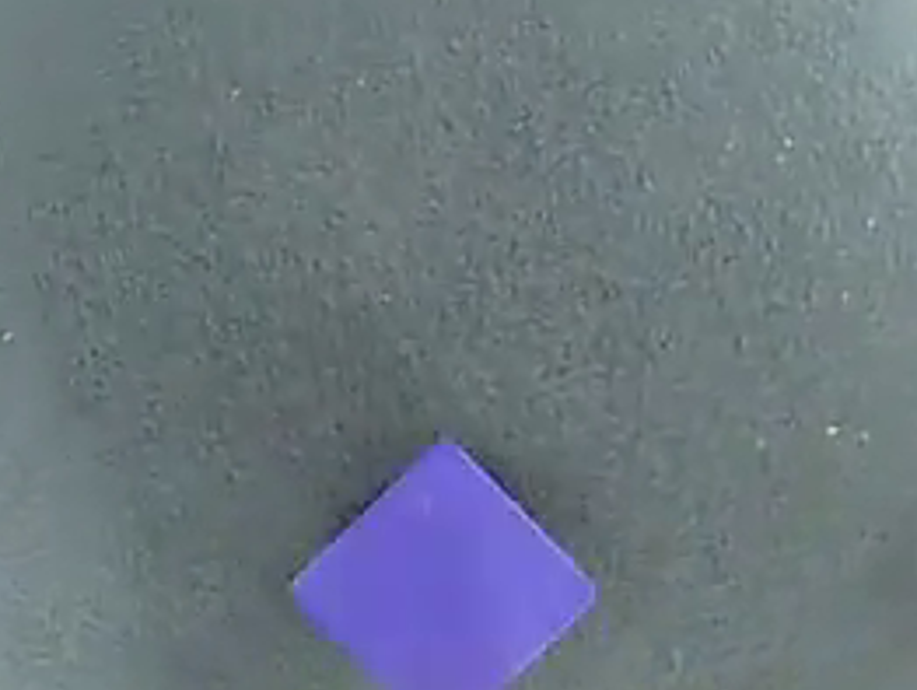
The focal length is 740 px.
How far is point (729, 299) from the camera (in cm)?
12.1
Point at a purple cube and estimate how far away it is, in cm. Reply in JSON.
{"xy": [442, 586], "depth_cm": 9.6}
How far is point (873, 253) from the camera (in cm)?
12.0
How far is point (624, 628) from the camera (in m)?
0.12
